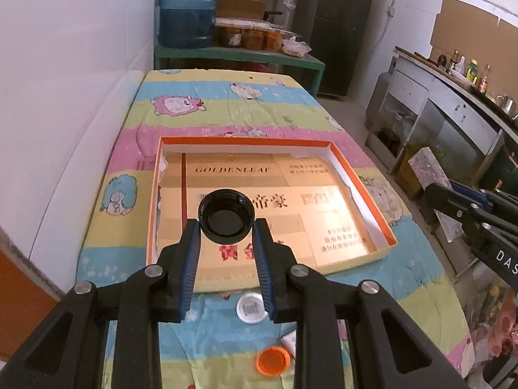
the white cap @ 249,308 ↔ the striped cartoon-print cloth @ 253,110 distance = 422 millimetres
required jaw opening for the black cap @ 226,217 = 30 millimetres
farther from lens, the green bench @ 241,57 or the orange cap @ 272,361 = The green bench
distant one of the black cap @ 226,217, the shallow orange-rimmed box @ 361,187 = The shallow orange-rimmed box
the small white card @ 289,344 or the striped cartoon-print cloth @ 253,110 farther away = The striped cartoon-print cloth
